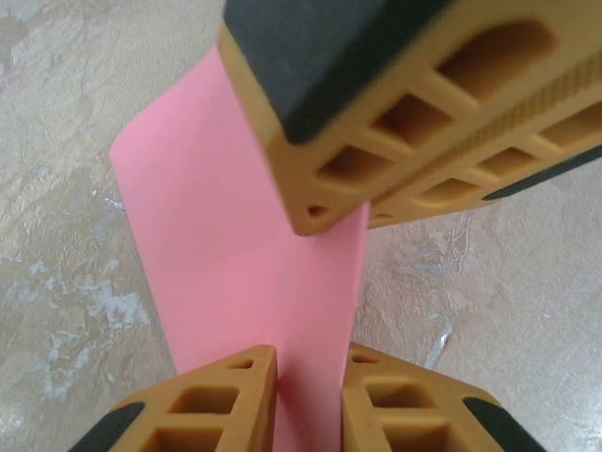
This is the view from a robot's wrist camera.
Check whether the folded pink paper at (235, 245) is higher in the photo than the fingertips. yes
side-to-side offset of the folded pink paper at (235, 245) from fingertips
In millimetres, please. left by 21 mm
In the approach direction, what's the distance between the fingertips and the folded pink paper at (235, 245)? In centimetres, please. 3.4 cm
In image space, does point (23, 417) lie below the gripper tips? yes
